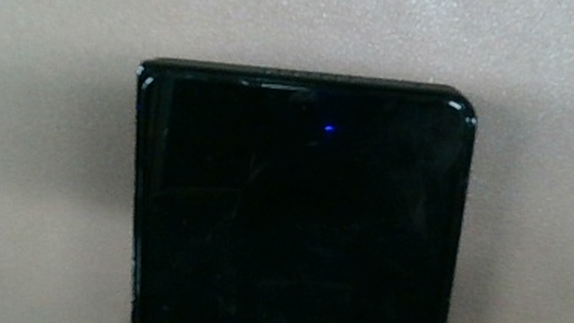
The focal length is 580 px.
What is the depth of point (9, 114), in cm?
13.7
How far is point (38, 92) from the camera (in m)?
0.136
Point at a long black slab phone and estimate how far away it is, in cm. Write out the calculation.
Position in the image: (295, 271)
Endpoints: (134, 285), (450, 292)
Span in the image = sqrt((450 - 134)**2 + (292 - 285)**2) = 316 px
True span ~ 6.9 cm
Distance = focal length * true span / span in the image = 580 * 6.9 / 316 = 12.7 cm
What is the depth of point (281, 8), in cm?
12.8
